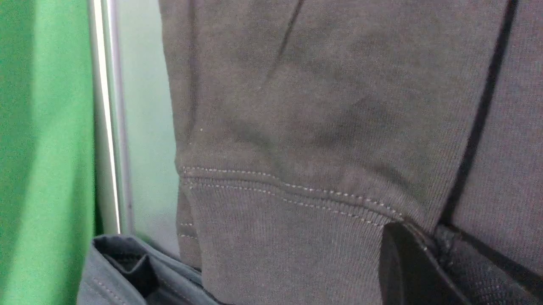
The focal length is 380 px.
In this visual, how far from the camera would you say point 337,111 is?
127 millimetres

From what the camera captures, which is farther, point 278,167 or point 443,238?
point 278,167

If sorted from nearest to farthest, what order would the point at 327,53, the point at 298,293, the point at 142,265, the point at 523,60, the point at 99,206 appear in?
the point at 523,60 → the point at 327,53 → the point at 298,293 → the point at 142,265 → the point at 99,206

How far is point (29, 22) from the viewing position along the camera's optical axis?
183 mm

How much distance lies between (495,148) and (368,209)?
0.040m

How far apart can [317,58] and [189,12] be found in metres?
0.060

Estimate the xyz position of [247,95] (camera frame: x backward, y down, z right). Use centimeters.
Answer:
(-14.7, -2.4, -1.0)

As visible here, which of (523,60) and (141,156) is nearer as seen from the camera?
(523,60)

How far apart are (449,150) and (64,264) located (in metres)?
0.207

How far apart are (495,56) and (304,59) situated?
0.058 m

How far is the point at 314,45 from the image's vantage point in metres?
0.130

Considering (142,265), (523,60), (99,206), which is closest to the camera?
(523,60)

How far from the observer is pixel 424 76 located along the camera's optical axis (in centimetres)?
11.1

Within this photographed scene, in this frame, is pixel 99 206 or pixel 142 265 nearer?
pixel 142 265

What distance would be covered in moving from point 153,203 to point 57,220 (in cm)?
5.8

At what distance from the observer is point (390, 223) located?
11.2 centimetres

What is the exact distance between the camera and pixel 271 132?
0.142 metres

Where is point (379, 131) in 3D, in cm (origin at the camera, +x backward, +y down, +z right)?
(-12.2, -0.8, 3.4)

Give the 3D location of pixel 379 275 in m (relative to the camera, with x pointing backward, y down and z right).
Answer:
(-0.119, 0.036, 0.033)

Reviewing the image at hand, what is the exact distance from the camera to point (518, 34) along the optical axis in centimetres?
9.4

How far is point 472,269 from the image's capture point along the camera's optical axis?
0.093 metres

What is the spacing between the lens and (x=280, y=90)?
0.454 ft

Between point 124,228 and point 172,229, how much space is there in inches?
1.66
